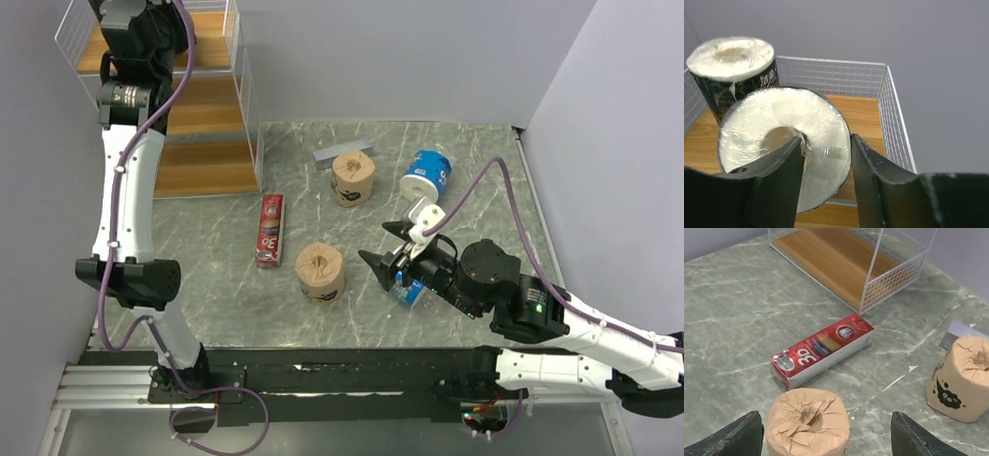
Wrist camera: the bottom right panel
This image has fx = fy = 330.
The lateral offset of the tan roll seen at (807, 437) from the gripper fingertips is 30 mm to the left.
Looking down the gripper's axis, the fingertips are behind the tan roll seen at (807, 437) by 116 mm.
